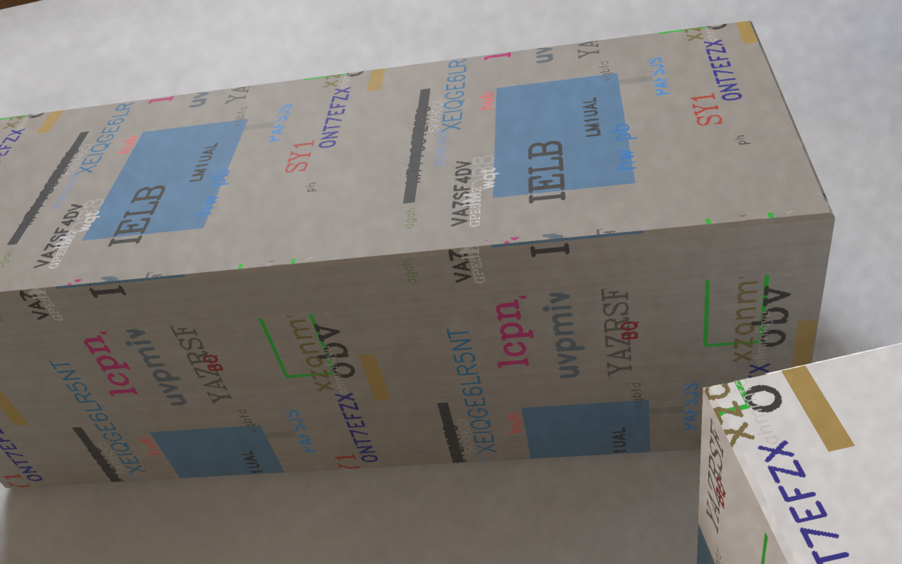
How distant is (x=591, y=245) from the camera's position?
6.68 inches

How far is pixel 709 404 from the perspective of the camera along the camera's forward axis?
0.421 feet

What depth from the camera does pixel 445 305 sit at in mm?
183

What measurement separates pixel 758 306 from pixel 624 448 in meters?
0.055

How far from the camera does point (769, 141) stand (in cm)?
18.1

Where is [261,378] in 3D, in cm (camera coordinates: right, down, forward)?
(-4.5, 2.3, 20.3)

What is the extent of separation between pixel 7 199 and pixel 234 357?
75 mm

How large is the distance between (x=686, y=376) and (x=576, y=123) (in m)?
0.062

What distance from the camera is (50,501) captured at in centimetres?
23.7

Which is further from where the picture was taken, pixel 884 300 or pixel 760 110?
pixel 884 300

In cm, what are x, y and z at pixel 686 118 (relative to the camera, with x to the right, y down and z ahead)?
(5.2, -3.6, 19.2)

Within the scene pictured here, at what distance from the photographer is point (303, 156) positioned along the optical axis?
0.208 meters

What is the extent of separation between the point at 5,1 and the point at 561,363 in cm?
78.3

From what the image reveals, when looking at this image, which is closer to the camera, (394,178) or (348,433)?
(394,178)

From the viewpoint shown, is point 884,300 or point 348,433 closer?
point 348,433

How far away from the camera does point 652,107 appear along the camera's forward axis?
0.198m

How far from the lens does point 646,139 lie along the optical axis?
18.9 cm
